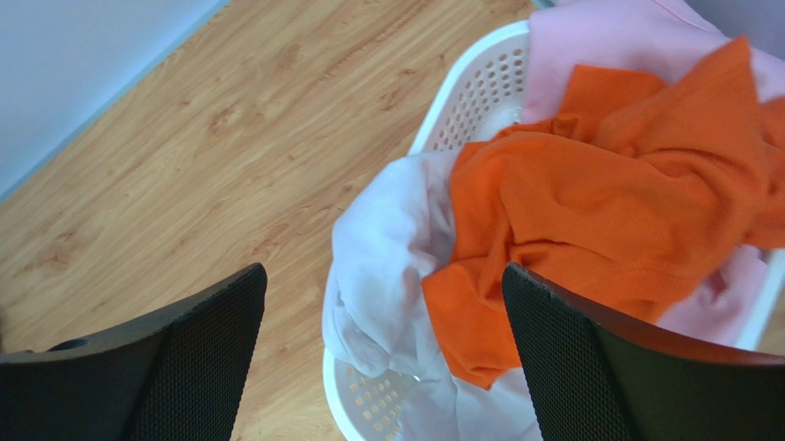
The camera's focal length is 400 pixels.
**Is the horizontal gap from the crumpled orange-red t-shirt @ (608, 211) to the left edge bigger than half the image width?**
Yes

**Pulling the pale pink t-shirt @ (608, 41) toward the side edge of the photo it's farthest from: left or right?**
Left

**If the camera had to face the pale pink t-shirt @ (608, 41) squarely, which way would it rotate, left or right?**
Right

